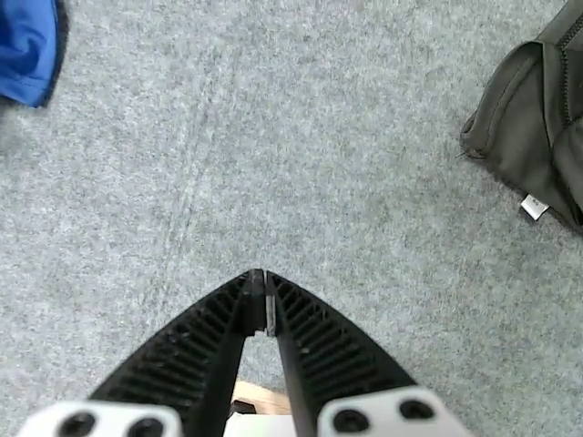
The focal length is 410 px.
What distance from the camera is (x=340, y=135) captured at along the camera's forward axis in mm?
265

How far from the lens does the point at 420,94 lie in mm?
264

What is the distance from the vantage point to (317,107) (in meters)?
0.264

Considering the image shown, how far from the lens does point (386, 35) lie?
26.3cm

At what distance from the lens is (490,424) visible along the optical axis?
10.71 inches

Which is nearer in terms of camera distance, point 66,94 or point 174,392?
point 174,392

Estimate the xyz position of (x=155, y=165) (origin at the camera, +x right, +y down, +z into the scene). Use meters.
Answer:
(-0.080, -0.031, 0.267)

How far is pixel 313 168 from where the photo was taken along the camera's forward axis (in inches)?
10.48

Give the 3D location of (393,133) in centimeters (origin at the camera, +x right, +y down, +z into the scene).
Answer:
(7.2, -5.1, 26.5)

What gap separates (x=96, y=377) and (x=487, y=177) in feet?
0.937

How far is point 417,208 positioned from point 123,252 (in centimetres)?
19.2

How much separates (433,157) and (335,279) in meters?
0.100

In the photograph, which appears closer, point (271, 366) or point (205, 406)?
point (205, 406)

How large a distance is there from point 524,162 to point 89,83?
280 millimetres

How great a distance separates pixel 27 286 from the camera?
27.2 centimetres

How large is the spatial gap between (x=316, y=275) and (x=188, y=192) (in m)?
0.099

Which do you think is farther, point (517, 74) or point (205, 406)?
point (517, 74)

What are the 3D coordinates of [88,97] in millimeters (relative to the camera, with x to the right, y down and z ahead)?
(-122, -74, 266)

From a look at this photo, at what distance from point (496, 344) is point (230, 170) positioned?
206 millimetres

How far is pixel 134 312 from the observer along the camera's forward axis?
0.272 metres

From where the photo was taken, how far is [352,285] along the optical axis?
26.9 cm
